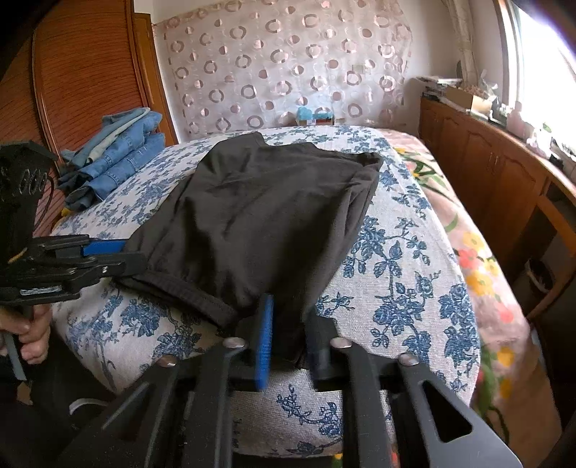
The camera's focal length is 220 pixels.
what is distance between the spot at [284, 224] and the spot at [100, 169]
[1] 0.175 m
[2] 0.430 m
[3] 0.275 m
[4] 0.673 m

2

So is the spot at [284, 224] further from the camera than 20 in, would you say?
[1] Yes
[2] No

2

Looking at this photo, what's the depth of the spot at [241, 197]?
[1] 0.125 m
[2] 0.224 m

2

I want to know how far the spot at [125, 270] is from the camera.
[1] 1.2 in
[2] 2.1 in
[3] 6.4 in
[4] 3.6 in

3

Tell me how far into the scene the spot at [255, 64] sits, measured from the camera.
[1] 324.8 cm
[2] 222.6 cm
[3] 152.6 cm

3

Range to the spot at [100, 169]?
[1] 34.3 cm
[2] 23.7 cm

1

